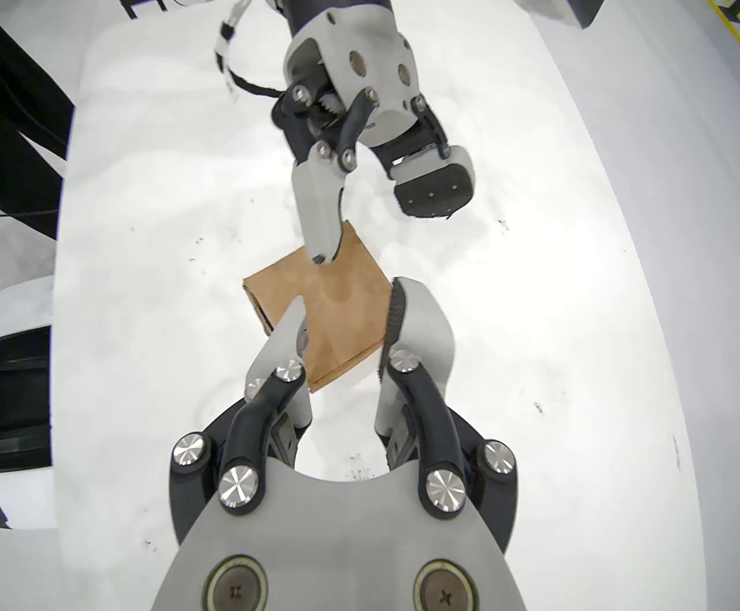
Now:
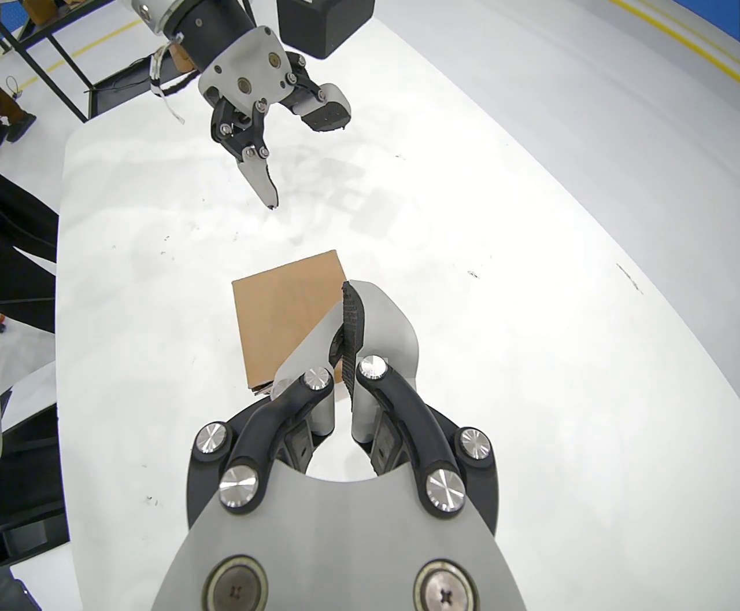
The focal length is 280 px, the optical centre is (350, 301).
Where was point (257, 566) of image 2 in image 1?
on the gripper
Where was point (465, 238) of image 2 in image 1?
[545, 363]
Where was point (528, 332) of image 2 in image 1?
[570, 493]
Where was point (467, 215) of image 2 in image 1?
[558, 334]
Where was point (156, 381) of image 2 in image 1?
[169, 424]
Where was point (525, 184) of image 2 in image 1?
[629, 314]
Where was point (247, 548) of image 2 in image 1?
on the gripper
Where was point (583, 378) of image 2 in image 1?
[598, 550]
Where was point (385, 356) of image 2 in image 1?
moved
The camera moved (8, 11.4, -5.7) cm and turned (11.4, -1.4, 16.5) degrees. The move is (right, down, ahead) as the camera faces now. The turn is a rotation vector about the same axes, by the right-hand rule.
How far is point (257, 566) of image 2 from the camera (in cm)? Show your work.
In image 1: it moves with the camera, so can't triangulate
Depth ≈ 4.8 cm
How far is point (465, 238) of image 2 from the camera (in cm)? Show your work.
In image 1: (545, 363)
Lens distortion: too large to triangulate
Depth ≈ 28.6 cm
